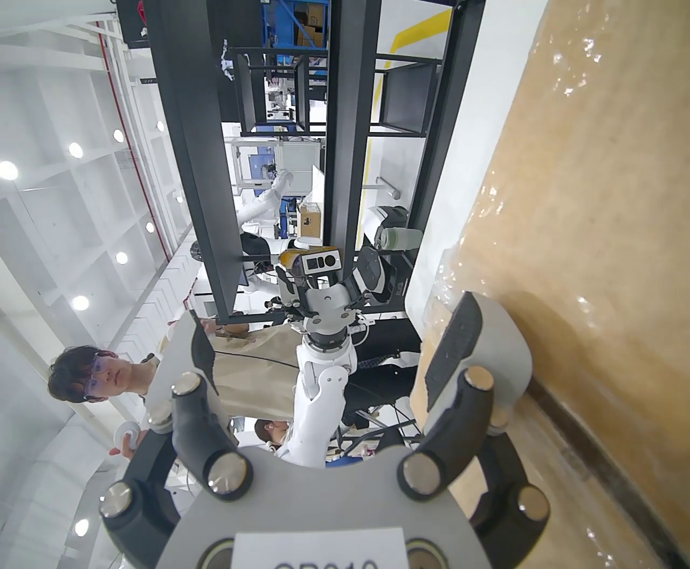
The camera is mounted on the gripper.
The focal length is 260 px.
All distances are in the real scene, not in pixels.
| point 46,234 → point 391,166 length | 4.17 meters |
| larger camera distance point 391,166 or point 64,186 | point 64,186 |
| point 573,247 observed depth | 0.08 meters |
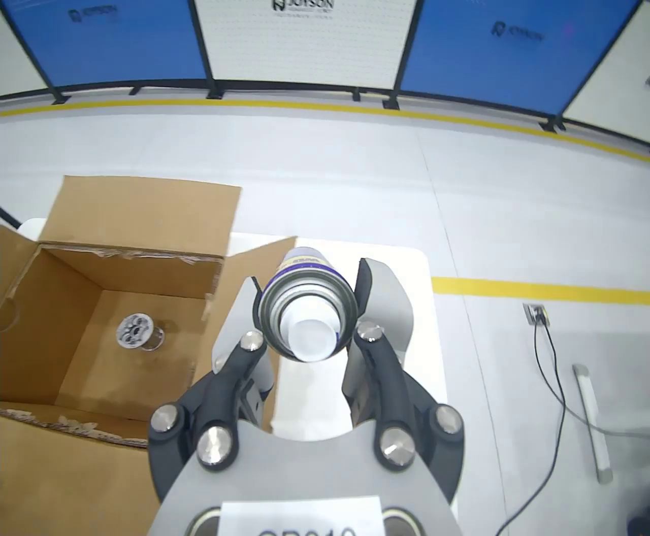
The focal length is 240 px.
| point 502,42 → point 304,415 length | 2.66 meters |
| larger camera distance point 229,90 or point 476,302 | point 229,90 |
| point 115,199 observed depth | 0.36 meters |
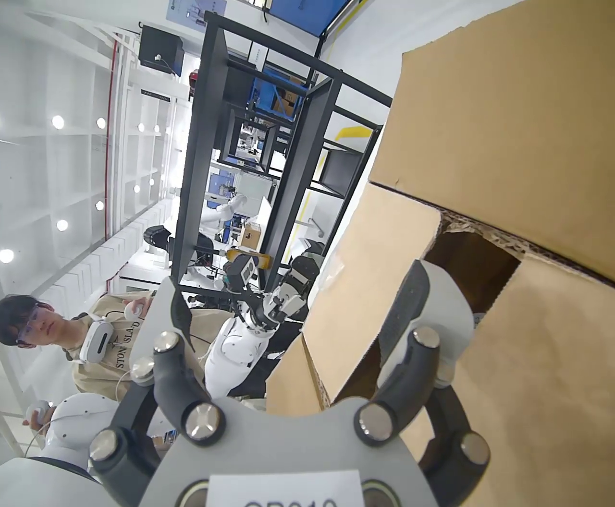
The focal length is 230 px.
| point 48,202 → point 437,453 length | 5.32 meters |
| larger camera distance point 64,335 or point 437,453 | point 64,335 |
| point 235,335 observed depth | 0.50 meters |
